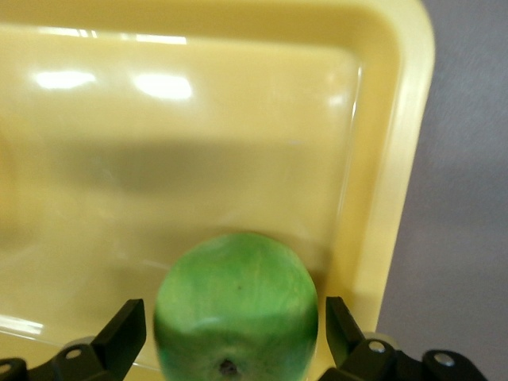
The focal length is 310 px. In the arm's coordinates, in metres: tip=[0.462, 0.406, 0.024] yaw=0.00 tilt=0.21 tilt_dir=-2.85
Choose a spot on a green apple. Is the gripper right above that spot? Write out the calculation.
Green apple: pixel (235, 319)
Going straight down, the gripper lands at: (235, 303)
Error right in the picture ≈ 0.011 m
Error up in the picture ≈ 0.019 m (measured parallel to the ground, though from here the point appears below the landing spot)
Picture right, in the arm's axes = (cos(yaw), sin(yaw)) = (cos(0.00), sin(0.00)) = (1.000, 0.000)
Picture up, in the arm's axes = (-sin(yaw), cos(yaw)) = (0.000, 1.000)
Move = error right × picture right + error up × picture up = 0.011 × (1.000, 0.000) + 0.019 × (0.000, 1.000) = (0.011, 0.019) m
Goal = tip + move = (0.462, 0.406) + (0.011, 0.019) = (0.473, 0.425) m
Distance to move = √(0.011² + 0.019²) = 0.022 m
Lined up (within 0.02 m)? 0.022 ≥ 0.02, so no
